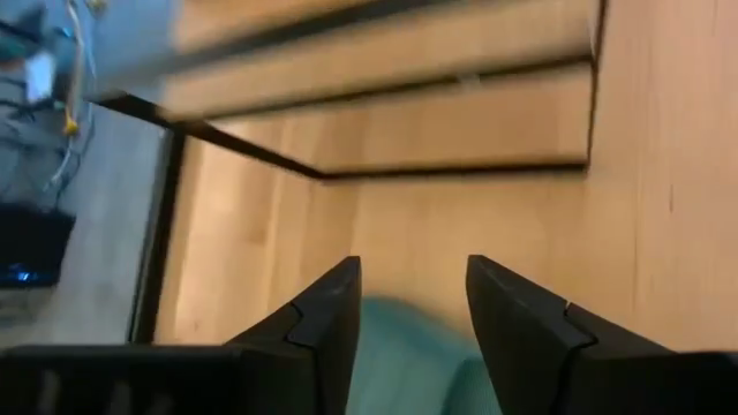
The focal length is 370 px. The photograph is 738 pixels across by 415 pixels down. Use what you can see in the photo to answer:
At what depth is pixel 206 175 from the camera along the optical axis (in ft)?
1.291

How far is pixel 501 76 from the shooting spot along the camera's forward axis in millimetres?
259

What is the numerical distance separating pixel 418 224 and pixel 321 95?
154mm

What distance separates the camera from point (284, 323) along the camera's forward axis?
6.7 centimetres

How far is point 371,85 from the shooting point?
0.310 meters

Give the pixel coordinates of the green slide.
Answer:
(416, 345)

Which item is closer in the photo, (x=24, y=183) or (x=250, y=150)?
(x=250, y=150)

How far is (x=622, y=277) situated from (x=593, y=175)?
0.060m

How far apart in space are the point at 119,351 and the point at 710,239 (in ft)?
0.825

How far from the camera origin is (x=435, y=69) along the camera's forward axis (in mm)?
284

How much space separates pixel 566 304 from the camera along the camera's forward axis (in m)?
0.074

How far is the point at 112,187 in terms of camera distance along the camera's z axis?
6.895 feet

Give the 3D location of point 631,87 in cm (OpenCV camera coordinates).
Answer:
(15.3, -7.3, 21.8)

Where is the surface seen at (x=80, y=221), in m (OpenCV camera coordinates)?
(-1.750, 0.064, 2.210)

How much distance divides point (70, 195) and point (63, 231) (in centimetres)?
22.6

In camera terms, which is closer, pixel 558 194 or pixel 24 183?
pixel 558 194

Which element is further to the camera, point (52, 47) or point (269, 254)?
point (52, 47)

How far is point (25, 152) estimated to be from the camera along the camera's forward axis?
2492mm
